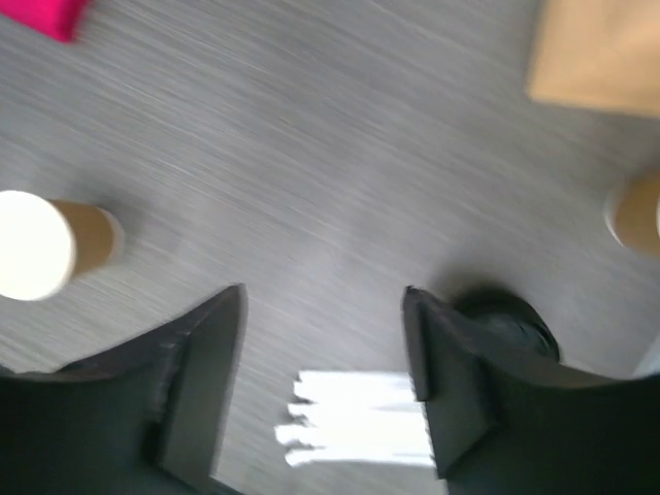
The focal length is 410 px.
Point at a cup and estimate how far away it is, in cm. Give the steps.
Position in the image: (54, 239)
Edge pixels: (61, 200), (61, 288)
Apparent size = 288 - 200 = 88 px
Real size ≈ 7.3 cm
Distance from the camera = focal length · real size / apparent size = 410 · 7.3 / 88 = 34.0 cm
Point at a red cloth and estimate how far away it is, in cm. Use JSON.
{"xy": [54, 18], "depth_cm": 36.6}
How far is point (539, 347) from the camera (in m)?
0.311
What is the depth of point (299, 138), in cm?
38.8
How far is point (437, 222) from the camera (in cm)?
38.7
